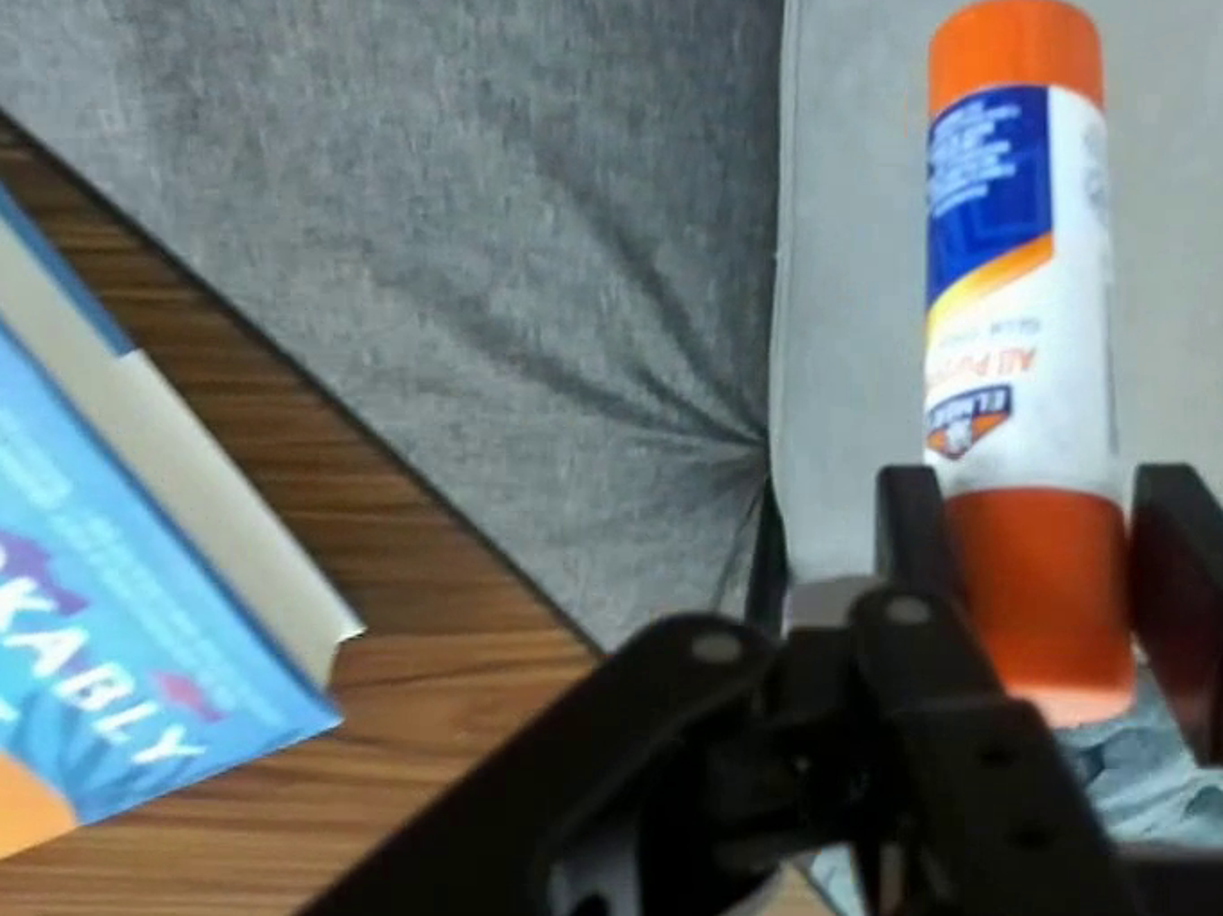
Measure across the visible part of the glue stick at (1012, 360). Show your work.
True size ≈ 2.4 cm
Edges: (926, 365), (1109, 356)
Size in pixels = √((1109 - 926)² + (365 - 356)²) = 183 px
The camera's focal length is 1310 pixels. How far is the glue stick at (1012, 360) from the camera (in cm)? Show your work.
Depth = focal length · true size / size in pixels = 1310 · 2.4 / 183 = 17.2 cm
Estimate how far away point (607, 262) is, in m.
0.841
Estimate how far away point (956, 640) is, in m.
0.122
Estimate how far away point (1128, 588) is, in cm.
16.9
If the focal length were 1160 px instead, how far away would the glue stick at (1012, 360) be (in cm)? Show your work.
Depth = focal length · true size / size in pixels = 1160 · 2.4 / 183 = 15.2 cm
